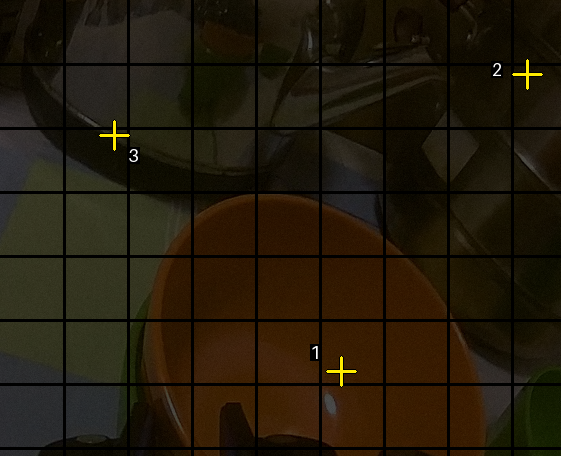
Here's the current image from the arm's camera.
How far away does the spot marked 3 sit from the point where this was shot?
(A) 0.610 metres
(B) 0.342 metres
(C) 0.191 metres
(B) 0.342 metres

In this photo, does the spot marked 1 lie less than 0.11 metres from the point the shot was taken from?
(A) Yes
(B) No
(B) No

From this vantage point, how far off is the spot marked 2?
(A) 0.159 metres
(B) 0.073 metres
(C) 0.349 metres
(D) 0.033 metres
(C) 0.349 metres

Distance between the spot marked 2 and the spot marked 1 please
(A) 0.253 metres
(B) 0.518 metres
(A) 0.253 metres

